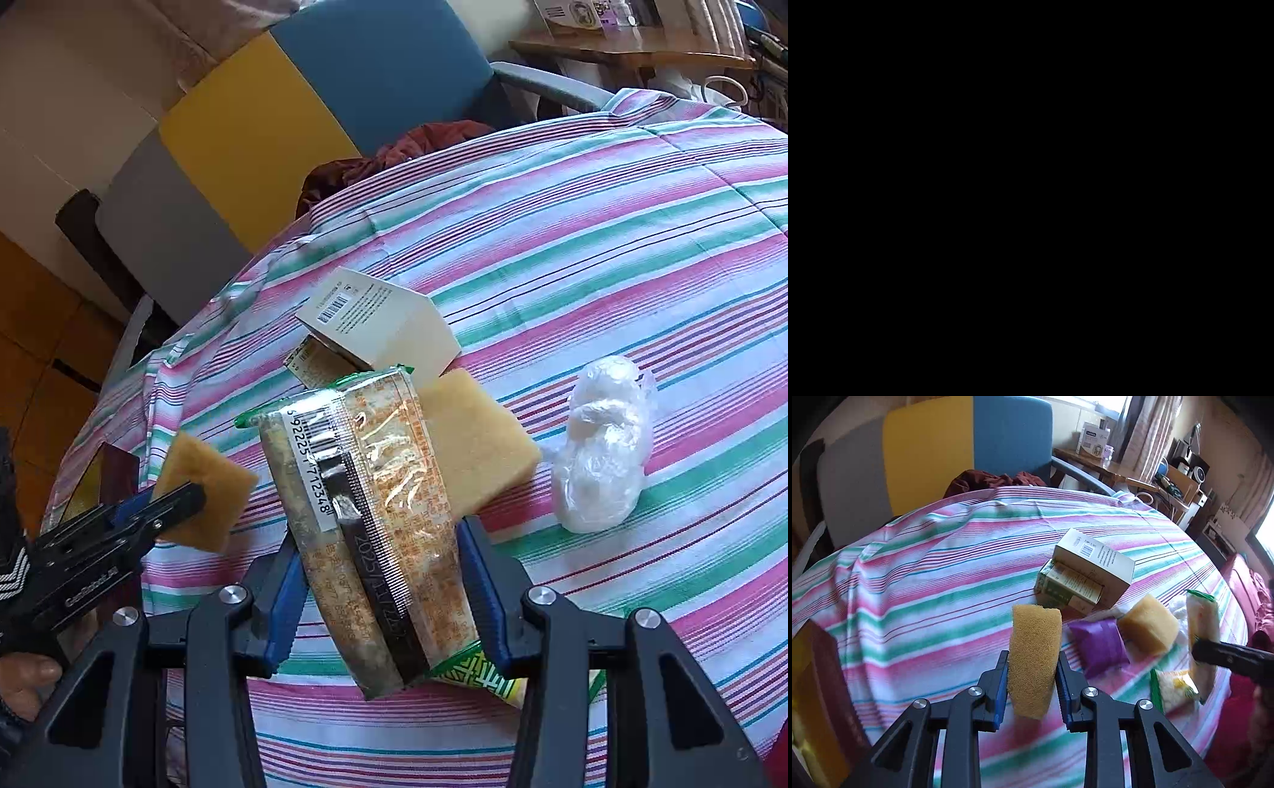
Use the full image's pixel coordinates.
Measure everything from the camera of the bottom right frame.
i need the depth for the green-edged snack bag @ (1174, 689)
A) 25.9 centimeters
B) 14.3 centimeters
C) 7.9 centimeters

B)

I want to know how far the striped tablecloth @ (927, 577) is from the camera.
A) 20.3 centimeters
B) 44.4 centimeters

A)

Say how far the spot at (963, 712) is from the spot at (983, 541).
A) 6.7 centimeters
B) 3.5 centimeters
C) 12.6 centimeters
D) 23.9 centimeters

D)

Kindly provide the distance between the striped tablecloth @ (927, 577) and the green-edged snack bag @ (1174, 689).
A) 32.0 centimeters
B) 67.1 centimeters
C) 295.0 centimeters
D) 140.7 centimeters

A)

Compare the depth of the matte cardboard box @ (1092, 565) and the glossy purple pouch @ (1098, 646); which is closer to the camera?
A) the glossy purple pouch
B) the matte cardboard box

A)

